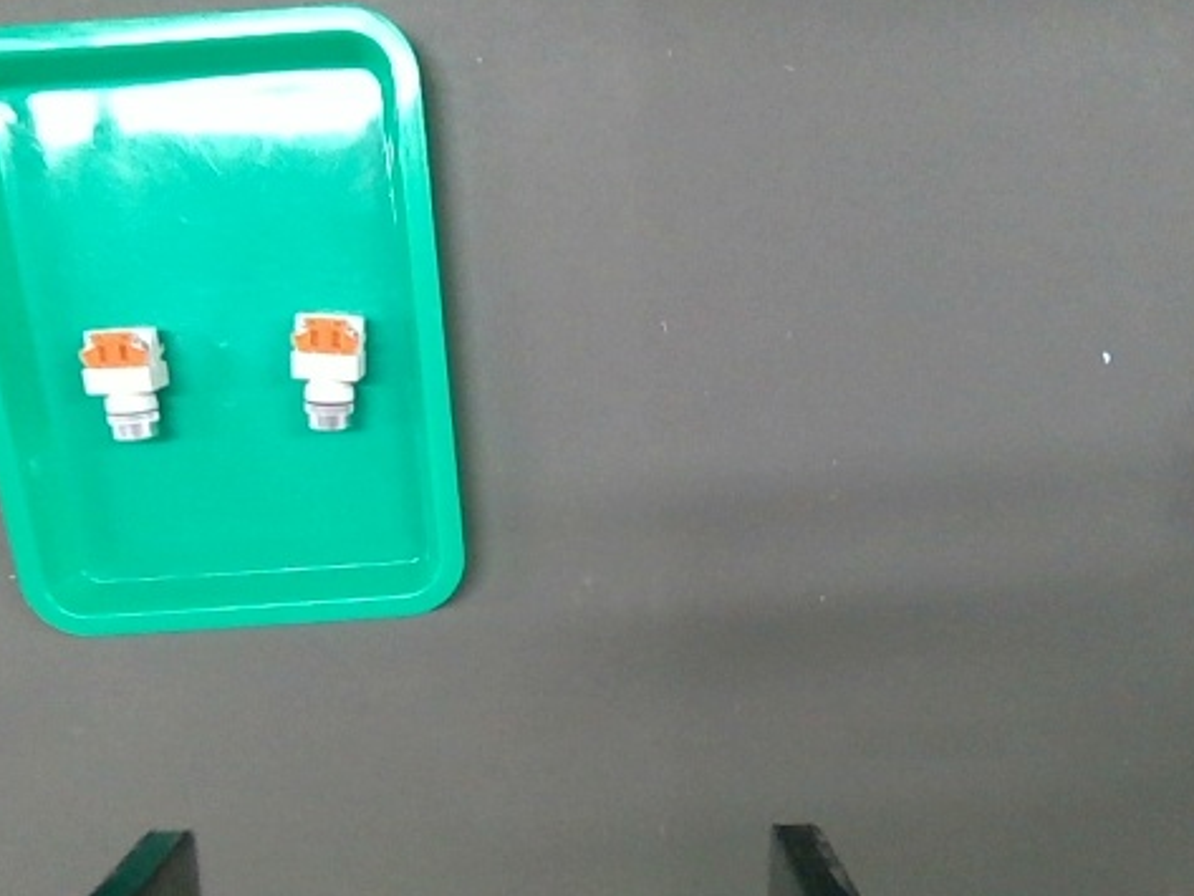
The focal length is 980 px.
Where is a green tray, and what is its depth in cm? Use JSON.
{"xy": [198, 177], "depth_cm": 53.7}
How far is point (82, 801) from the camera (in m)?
0.64
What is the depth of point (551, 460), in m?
0.58
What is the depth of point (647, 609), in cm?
61.2
